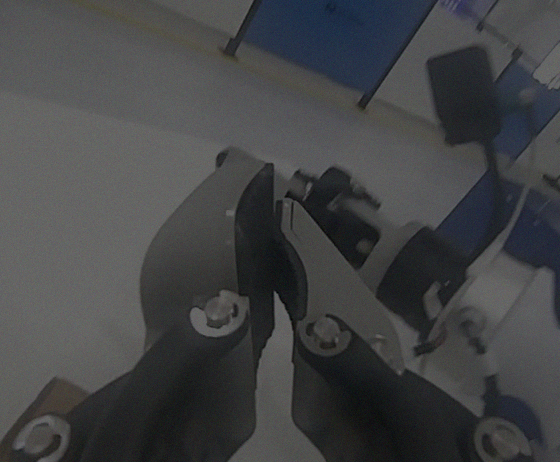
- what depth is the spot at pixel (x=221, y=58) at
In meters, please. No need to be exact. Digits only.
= 3.3
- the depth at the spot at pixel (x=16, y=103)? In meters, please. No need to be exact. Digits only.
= 0.5
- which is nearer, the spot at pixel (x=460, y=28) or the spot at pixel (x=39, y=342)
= spot at pixel (x=39, y=342)
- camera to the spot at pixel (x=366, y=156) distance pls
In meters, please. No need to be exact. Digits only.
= 3.4
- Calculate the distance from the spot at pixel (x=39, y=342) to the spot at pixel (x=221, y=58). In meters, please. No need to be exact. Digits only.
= 3.3
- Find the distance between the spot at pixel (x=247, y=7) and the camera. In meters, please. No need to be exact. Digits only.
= 3.2
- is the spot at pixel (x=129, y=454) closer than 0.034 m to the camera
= No.
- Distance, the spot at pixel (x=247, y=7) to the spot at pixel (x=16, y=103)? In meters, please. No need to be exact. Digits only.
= 3.1
